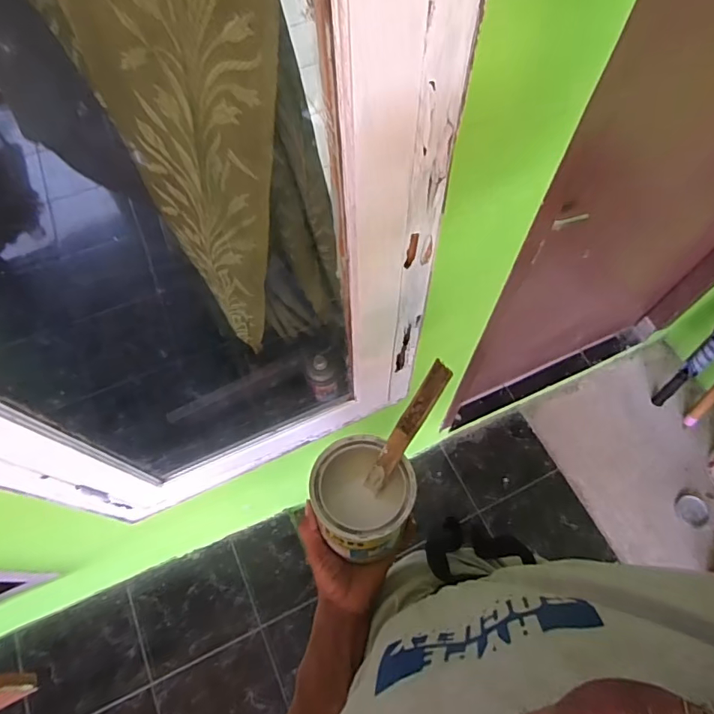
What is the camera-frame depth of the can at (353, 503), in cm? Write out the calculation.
Edge pixels: (362, 435), (362, 563)
Actual span across the view ≈ 13.9 cm
Span in pixels = 563 − 435 = 128 px
Focal length ≈ 490 px
Distance = focal length × actual span ÷ span in pixels = 490 × 13.9 ÷ 128 = 53.2 cm
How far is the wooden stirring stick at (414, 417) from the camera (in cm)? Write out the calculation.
Edge pixels: (445, 365), (370, 489)
Actual span across the view ≈ 14.3 cm
Span in pixels = √((445 − 370)² + (489 − 365)²) = 145 px
Distance = focal length × actual span ÷ span in pixels = 490 × 14.3 ÷ 145 = 48.3 cm
